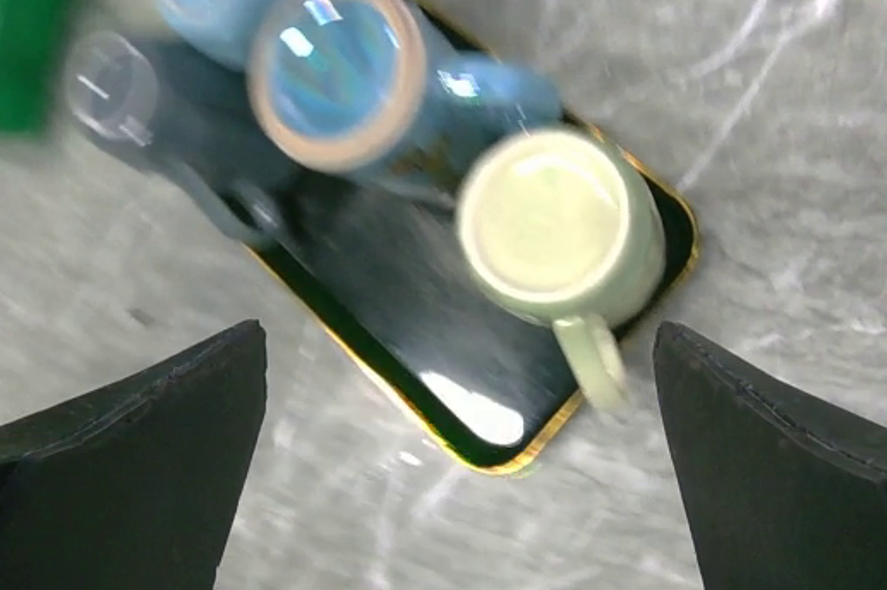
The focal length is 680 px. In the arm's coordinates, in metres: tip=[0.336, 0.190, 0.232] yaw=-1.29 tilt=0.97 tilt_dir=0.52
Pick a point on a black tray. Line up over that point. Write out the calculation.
Black tray: pixel (373, 259)
Spot straight below the gripper: (579, 316)
Error right in the picture ≈ -0.142 m
Error up in the picture ≈ 0.028 m
Picture right, in the arm's axes = (cos(yaw), sin(yaw)) = (cos(-1.29), sin(-1.29)) = (0.277, -0.961)
Picture up, in the arm's axes = (-sin(yaw), cos(yaw)) = (0.961, 0.277)
Move = error right × picture right + error up × picture up = -0.142 × (0.277, -0.961) + 0.028 × (0.961, 0.277) = (-0.012, 0.144) m
Goal = tip + move = (0.336, 0.190) + (-0.012, 0.144) = (0.324, 0.334) m
Distance to move = √((-0.012)² + 0.144²) = 0.144 m
Lined up already (within 0.02 m)? 0.144 ≥ 0.02, so no
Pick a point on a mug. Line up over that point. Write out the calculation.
Mug: pixel (560, 228)
Spot straight below the gripper: (579, 316)
Error right in the picture ≈ -0.007 m
Error up in the picture ≈ 0.035 m
Picture right, in the arm's axes = (cos(yaw), sin(yaw)) = (cos(-1.29), sin(-1.29)) = (0.277, -0.961)
Picture up, in the arm's axes = (-sin(yaw), cos(yaw)) = (0.961, 0.277)
Move = error right × picture right + error up × picture up = -0.007 × (0.277, -0.961) + 0.035 × (0.961, 0.277) = (0.032, 0.016) m
Goal = tip + move = (0.336, 0.190) + (0.032, 0.016) = (0.368, 0.206) m
Distance to move = √(0.032² + 0.016²) = 0.036 m
Lined up already (within 0.02 m)? 0.036 ≥ 0.02, so no
